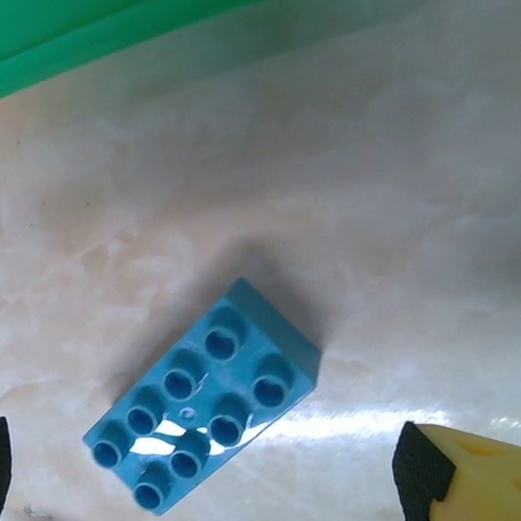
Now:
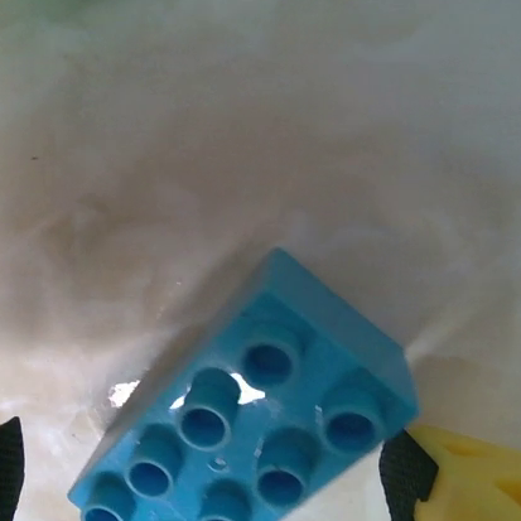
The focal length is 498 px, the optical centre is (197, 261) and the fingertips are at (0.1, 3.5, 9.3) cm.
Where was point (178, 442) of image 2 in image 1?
[162, 396]
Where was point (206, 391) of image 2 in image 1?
[181, 362]
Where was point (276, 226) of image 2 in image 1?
[242, 263]
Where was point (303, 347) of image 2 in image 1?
[243, 336]
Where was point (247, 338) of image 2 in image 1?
[209, 328]
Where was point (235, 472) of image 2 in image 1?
[198, 421]
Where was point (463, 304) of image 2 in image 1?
[358, 324]
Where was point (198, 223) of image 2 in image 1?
[191, 258]
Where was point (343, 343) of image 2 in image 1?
[269, 336]
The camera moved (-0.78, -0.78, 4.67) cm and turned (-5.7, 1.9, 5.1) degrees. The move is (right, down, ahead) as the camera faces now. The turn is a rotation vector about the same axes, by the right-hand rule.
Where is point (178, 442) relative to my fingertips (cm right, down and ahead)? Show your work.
In image 1: (162, 396)
Lens distortion: small
Corrected for the turn = (162, 396) rotated by (5.7, -1.9, -5.1) degrees = (156, 348)
Shift in y = 348 - 442 = -94 px
Pixels from centre = 348 - 261 = 87 px
Depth = (focal length · move down - pixels from centre · move ahead) / shift = (498 · (-0.78) - 87 · 4.67) / (-94) = (-388.44 - 406.29) / (-94) = -794.73 / (-94) = 8.5 cm
Right of the camera = (x - centre x) · depth / focal length = (178 - 197) · 8.5 / 498 = -0.3 cm
Down from the camera = (y - centre y) · depth / focal length = (442 - 261) · 8.5 / 498 = 3.1 cm
From the fingertips = (right, down, depth) - fingertips = (-0.3, 3.1, 8.5) - (0.1, 3.5, 9.3) = (-0.4, -0.4, -0.8) cm
Would the fingertips close on that exact spot? yes
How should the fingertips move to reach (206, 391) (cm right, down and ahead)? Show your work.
In image 1: (181, 362)
Lens distortion: small
Corrected for the turn = (181, 362) rotated by (5.7, -1.9, -5.1) degrees = (172, 313)
Shift in y = 313 - 391 = -78 px
Pixels from centre = 313 - 261 = 52 px
Depth = (focal length · move down - pixels from centre · move ahead) / shift = (498 · (-0.78) - 52 · 4.67) / (-78) = (-388.44 - 242.84) / (-78) = -631.28 / (-78) = 8.1 cm
Right of the camera = (x - centre x) · depth / focal length = (206 - 197) · 8.1 / 498 = 0.1 cm
Down from the camera = (y - centre y) · depth / focal length = (391 - 261) · 8.1 / 498 = 2.1 cm
From the fingertips = (right, down, depth) - fingertips = (0.1, 2.1, 8.1) - (0.1, 3.5, 9.3) = (0.0, -1.4, -1.2) cm
Would the fingertips close on that exact spot? no
